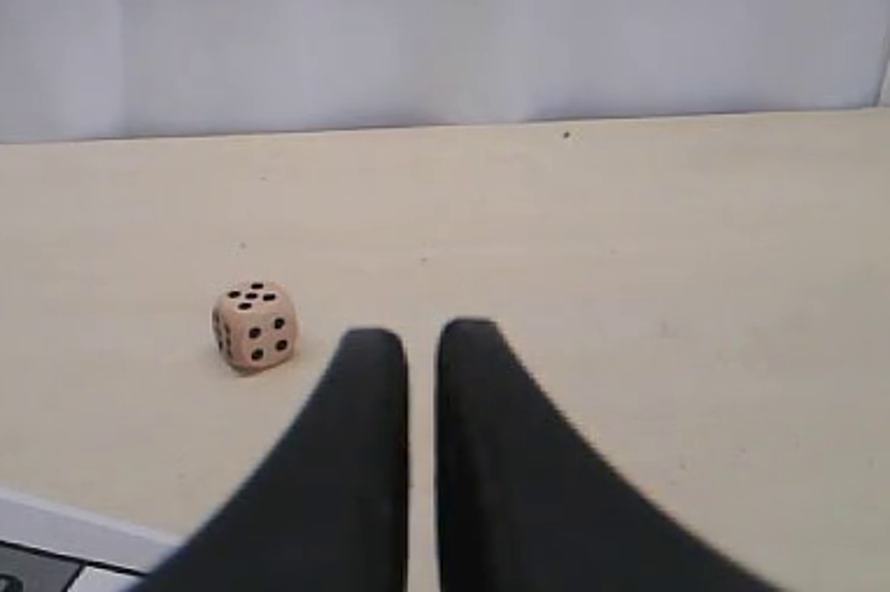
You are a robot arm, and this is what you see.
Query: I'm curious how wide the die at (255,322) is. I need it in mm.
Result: Around 36 mm
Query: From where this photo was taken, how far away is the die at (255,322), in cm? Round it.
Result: Around 49 cm
